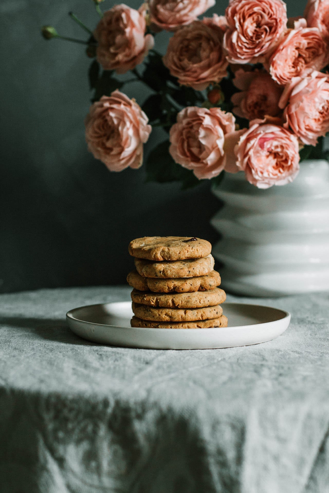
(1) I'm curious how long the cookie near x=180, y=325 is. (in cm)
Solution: 7.4 cm
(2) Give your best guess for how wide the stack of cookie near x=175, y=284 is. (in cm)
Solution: 7.8 cm
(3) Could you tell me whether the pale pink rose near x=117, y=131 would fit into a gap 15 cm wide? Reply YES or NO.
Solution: YES
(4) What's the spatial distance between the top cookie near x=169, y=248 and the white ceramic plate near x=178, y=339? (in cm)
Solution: 7.2 cm
